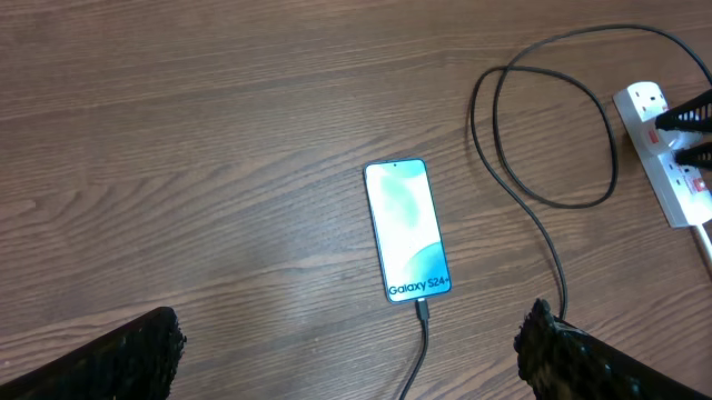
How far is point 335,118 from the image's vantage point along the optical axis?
16.93 inches

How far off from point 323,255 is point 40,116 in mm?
325

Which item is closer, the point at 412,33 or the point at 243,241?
the point at 243,241

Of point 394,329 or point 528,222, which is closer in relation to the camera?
point 394,329

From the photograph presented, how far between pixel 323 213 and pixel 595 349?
0.34m

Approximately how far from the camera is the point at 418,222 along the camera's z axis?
412 mm

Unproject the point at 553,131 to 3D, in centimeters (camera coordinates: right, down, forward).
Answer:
(26.7, -9.4, 48.8)

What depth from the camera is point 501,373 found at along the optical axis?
40.1 cm

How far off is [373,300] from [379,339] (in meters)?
0.04

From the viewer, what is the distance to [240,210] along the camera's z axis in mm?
386

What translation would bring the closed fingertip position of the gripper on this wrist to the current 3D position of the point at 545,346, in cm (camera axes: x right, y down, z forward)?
(4.7, 0.2, -0.7)

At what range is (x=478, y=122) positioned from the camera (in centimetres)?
46.7

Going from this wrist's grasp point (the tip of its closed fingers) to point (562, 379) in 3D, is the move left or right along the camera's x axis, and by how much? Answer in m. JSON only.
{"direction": "right", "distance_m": 0.048}

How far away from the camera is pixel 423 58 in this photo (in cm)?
47.3

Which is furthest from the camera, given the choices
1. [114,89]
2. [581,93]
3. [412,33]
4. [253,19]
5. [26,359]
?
[581,93]

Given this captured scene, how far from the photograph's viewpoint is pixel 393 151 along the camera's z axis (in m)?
0.43

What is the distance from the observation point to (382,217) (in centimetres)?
40.6

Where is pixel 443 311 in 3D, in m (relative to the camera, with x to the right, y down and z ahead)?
(0.097, 0.124, 0.404)

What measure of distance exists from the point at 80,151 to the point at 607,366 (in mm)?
455

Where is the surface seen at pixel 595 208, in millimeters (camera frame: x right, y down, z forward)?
(315, 10, 473)

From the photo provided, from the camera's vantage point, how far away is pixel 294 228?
0.39 meters

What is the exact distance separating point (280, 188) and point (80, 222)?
19.8 centimetres

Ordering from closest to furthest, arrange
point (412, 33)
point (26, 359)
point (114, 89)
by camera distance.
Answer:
point (26, 359)
point (114, 89)
point (412, 33)

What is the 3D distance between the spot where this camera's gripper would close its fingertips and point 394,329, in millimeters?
315

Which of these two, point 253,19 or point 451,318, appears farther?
point 253,19

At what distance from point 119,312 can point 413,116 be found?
382 millimetres

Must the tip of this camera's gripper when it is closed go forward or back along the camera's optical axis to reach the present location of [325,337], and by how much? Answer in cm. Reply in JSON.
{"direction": "forward", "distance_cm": 27.9}
